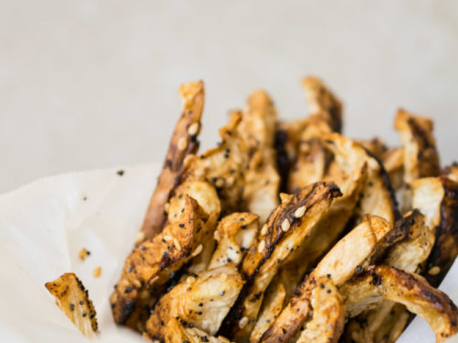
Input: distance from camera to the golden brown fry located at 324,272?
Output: It's roughly 0.280 m from the lens.
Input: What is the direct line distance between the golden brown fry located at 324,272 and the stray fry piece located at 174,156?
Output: 0.071 m
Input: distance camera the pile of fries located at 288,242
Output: 0.284 m from the camera.
